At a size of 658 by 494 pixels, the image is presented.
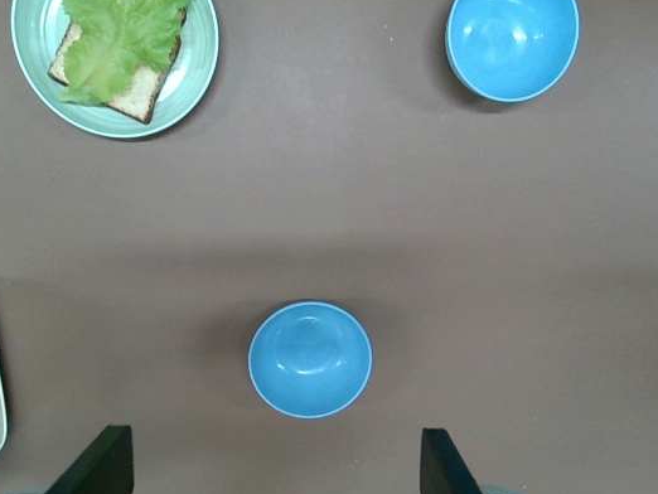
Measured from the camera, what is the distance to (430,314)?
0.593 m

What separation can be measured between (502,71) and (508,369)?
35.6cm

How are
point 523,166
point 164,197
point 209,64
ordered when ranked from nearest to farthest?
point 209,64 < point 164,197 < point 523,166

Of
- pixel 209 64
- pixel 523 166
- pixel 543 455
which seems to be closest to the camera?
pixel 209 64

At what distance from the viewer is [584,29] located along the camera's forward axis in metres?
0.551

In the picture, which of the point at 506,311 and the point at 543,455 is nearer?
the point at 506,311

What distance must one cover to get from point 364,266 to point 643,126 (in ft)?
1.184

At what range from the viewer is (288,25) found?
1.703 feet

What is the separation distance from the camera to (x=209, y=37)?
0.501 m

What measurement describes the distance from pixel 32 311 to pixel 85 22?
0.322 metres

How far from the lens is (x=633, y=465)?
66.1 cm

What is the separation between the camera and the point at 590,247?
59.8 centimetres

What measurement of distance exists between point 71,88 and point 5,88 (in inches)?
3.47

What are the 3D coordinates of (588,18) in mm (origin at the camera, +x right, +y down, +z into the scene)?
(285, -252, 549)

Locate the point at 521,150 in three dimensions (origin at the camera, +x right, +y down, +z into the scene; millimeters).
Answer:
(220, -110, 568)

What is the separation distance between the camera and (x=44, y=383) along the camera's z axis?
1.843 feet

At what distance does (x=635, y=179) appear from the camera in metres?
0.588

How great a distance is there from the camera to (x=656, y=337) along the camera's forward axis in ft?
2.064

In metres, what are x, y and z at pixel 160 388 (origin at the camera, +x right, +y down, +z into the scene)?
(-0.203, 0.171, 0.577)

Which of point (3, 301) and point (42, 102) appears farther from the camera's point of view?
point (3, 301)

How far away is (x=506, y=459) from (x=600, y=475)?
5.40 inches

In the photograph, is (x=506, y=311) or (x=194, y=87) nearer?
(x=194, y=87)

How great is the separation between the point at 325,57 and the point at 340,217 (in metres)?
0.175
